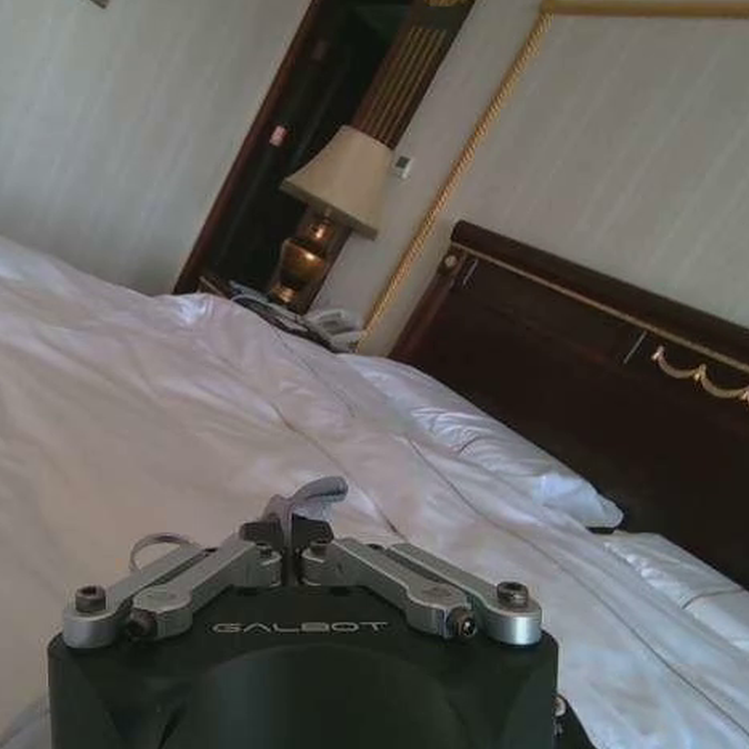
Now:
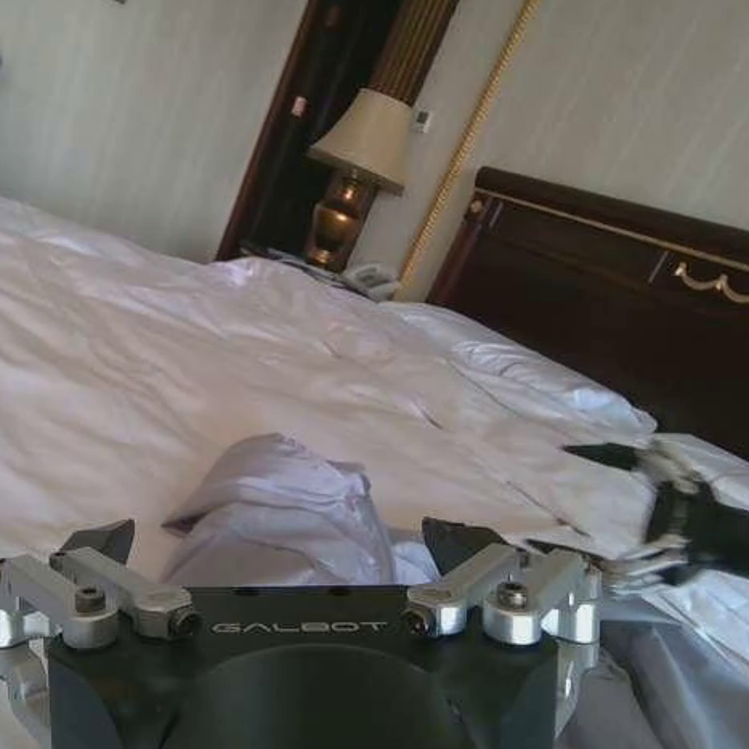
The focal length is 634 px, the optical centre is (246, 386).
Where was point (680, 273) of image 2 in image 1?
[657, 357]
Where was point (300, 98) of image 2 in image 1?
[280, 128]
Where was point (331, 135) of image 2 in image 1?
[306, 170]
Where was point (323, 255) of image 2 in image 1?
[287, 294]
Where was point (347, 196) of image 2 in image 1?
[317, 235]
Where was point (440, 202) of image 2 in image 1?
[413, 253]
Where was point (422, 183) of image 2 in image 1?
[396, 230]
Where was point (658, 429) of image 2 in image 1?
[623, 522]
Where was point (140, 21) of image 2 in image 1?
[120, 27]
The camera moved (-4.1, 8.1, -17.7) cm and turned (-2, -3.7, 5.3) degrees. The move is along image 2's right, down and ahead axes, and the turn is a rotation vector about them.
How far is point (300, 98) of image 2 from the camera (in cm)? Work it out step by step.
Match in image 1: (280, 128)
Lens distortion: small
With the camera's turn undone = (280, 128) rotated by (2, 3.7, -5.3) degrees = (296, 97)
Parallax in x = 296 - 300 = -4 px, too small to triangulate
Estimated depth ≈ 364.3 cm
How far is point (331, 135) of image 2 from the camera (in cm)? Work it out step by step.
Match in image 1: (306, 170)
Lens distortion: small
With the camera's turn undone = (306, 170) rotated by (2, 3.7, -5.3) degrees = (327, 137)
Parallax in x = 327 - 331 = -4 px, too small to triangulate
Estimated depth ≈ 260.9 cm
